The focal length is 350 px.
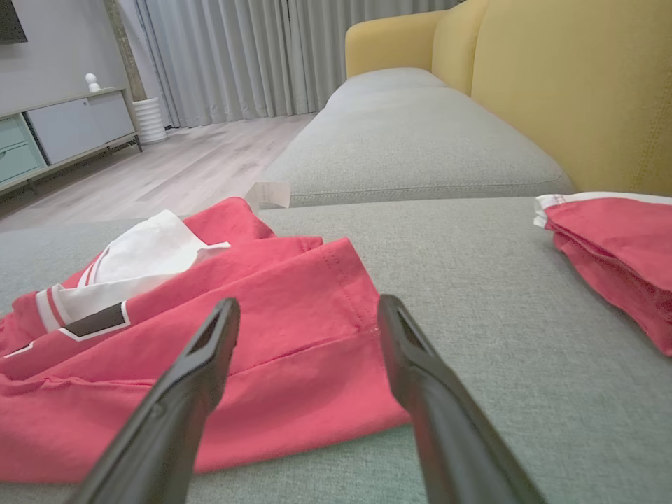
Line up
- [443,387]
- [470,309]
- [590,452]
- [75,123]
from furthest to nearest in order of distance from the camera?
[75,123] > [470,309] > [590,452] > [443,387]

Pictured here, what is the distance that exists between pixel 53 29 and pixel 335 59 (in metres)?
2.26

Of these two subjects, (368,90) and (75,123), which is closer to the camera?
(368,90)

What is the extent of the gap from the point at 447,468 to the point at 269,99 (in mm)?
3891

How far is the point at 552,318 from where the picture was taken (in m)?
0.22

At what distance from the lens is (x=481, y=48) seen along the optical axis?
130.4 centimetres

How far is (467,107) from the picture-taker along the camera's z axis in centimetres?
96.7

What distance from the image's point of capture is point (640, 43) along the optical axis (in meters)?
0.47

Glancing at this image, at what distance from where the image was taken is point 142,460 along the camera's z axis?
0.178ft

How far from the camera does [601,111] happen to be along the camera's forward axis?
0.55m

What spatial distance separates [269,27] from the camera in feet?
10.70

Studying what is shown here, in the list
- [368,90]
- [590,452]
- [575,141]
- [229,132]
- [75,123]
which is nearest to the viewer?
[590,452]

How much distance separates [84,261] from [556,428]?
1.335 ft

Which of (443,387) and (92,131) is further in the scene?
(92,131)

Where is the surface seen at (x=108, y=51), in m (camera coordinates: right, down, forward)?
(-1.969, -1.745, 2.894)

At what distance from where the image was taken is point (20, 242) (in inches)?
16.67

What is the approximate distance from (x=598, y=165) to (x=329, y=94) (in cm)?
325.5

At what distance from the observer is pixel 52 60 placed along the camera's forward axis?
236.1cm

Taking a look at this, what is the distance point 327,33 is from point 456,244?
3.53 metres

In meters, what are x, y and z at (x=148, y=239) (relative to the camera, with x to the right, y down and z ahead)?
(-0.152, -0.010, 0.268)

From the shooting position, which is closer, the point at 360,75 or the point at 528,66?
the point at 528,66

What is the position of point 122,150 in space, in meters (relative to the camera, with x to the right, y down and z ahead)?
(-1.921, -0.915, 2.992)

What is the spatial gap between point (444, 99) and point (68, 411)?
3.814 ft
